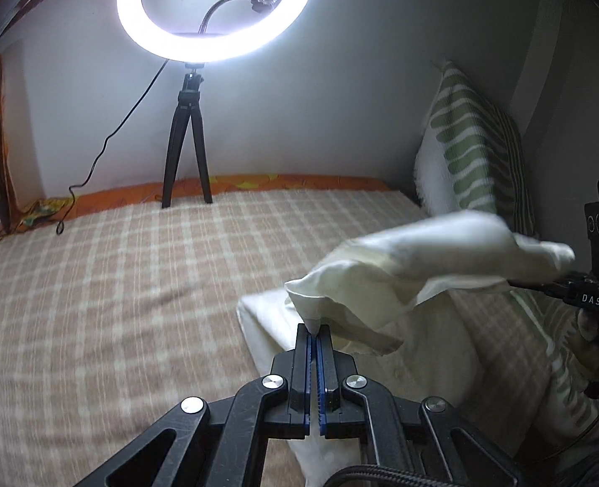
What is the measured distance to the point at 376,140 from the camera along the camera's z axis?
1.865ft

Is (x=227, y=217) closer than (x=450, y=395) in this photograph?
No

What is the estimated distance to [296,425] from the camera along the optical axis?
0.203 feet

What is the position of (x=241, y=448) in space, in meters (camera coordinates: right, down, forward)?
(-0.015, 0.049, 0.047)

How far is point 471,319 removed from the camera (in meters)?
0.330

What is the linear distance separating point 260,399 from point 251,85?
1.435 ft

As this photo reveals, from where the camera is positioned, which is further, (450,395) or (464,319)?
(464,319)

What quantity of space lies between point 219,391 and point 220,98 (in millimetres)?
407

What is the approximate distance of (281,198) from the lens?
1.473 ft

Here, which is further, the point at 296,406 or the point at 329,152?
the point at 329,152

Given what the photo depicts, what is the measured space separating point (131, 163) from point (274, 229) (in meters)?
0.271

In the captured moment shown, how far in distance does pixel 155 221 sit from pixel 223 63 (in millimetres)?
263

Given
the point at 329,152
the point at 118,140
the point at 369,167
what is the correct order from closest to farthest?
the point at 118,140
the point at 329,152
the point at 369,167

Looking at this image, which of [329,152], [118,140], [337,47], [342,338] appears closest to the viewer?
[342,338]

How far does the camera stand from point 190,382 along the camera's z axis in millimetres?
191

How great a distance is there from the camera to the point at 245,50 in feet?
0.842

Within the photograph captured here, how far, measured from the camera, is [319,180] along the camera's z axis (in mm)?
553

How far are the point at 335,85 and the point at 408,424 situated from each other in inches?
20.47

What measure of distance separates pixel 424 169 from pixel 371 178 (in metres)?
0.141

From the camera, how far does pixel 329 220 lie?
427mm

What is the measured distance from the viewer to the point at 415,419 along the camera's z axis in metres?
0.058

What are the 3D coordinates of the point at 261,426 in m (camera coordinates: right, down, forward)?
(-0.011, 0.051, 0.058)

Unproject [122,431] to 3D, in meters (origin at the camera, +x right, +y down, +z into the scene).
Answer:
(-0.154, 0.154, 0.134)
